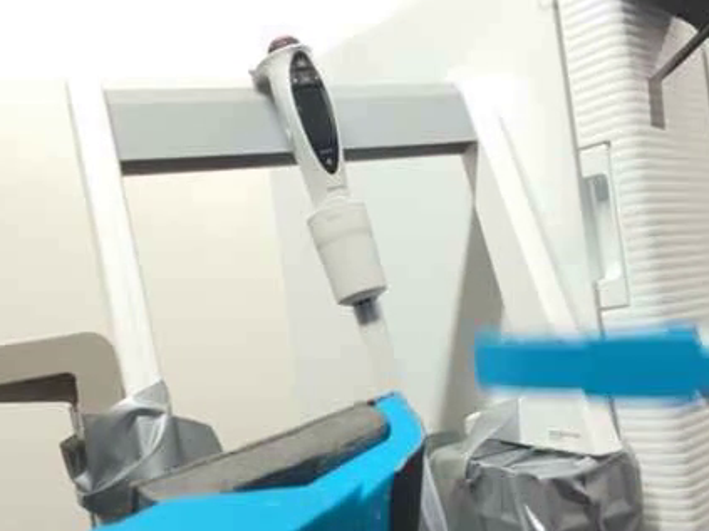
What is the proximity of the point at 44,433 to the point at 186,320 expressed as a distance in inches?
9.64

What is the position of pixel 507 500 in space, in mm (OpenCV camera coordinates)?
(97, 150, 463)

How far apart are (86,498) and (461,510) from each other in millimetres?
258

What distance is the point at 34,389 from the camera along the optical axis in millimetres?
362

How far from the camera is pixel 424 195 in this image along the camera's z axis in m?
0.62

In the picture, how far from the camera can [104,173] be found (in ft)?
1.36

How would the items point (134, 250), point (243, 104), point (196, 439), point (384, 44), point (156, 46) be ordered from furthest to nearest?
point (156, 46) → point (384, 44) → point (243, 104) → point (134, 250) → point (196, 439)

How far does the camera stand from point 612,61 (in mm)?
513

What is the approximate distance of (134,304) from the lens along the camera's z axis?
0.39 meters

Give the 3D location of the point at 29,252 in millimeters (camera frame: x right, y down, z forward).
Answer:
(-415, -17, 921)

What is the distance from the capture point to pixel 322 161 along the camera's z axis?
448 mm

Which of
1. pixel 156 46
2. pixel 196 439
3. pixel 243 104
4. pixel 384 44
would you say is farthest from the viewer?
pixel 156 46

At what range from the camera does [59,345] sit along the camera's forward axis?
0.36 m

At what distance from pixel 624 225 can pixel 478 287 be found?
118 millimetres

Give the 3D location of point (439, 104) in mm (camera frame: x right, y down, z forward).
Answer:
(60, -114, 539)

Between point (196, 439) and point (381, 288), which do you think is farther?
point (381, 288)

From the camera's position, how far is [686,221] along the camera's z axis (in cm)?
53.9

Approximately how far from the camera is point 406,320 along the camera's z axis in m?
0.64

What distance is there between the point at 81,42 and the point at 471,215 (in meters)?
0.65

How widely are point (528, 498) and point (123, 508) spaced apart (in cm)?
24.2

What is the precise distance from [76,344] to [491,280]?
32.4 cm

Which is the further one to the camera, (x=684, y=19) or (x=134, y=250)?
(x=684, y=19)

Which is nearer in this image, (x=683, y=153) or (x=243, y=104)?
(x=243, y=104)
